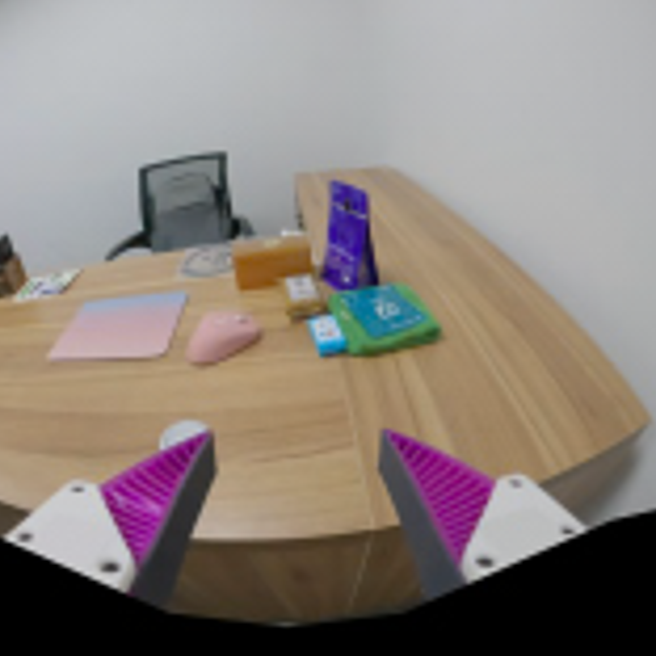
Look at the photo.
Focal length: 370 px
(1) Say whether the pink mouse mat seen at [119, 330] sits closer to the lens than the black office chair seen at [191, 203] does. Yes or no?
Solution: Yes.
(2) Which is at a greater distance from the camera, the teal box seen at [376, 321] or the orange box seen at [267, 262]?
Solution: Checking the teal box seen at [376, 321] against the orange box seen at [267, 262], the farther from the camera turns out to be the orange box.
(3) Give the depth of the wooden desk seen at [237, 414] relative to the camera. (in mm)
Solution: Seen from the camera, the wooden desk seen at [237, 414] lies at a depth of 451 millimeters.
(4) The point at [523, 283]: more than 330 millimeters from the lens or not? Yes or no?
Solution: Yes.
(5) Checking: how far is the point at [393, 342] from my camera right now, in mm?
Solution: The camera is separated from the point at [393, 342] by 528 millimeters.
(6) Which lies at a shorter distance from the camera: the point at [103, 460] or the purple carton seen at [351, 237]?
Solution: In this photo, of the point at [103, 460] and the purple carton seen at [351, 237], the one closer to the camera is the point at [103, 460].
